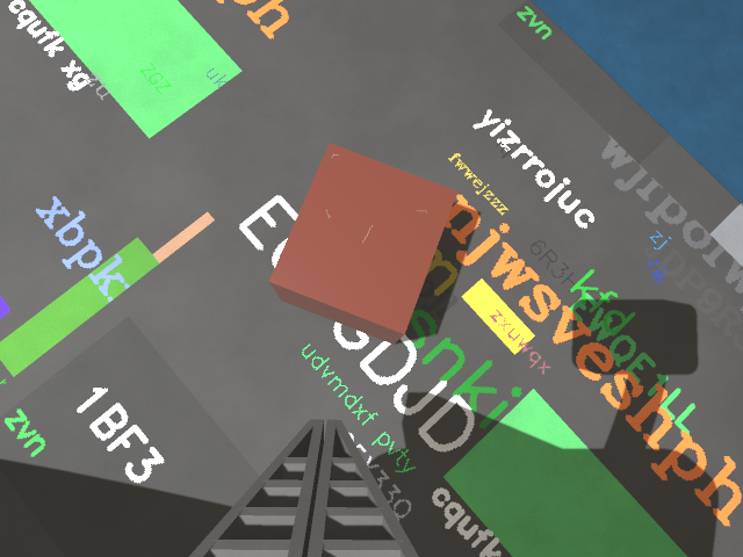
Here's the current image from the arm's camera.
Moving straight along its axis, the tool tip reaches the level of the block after 7.0 cm.
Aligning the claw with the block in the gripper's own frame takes 1.2 cm to the right and 4.8 cm up.
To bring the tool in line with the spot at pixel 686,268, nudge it right.
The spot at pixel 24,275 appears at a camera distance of 25.8 cm.
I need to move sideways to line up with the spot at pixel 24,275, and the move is 14.9 cm to the left.
